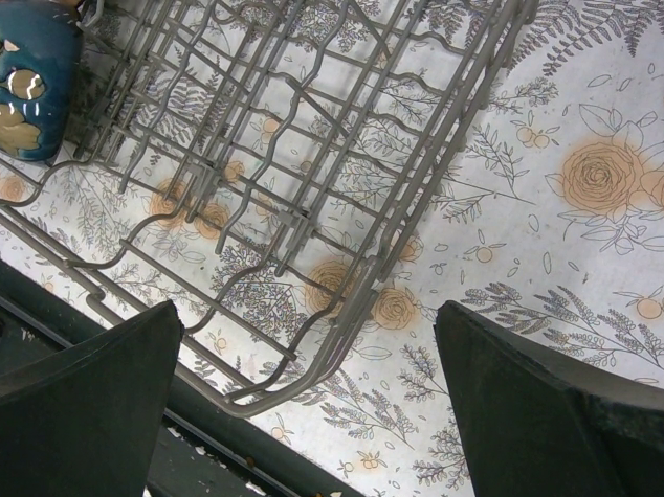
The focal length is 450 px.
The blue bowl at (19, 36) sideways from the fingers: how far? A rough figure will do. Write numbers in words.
left by nineteen centimetres
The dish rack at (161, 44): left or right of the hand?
left
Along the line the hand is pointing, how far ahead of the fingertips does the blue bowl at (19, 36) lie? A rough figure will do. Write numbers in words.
twenty-one centimetres
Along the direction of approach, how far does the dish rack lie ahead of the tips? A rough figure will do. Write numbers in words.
twenty-eight centimetres
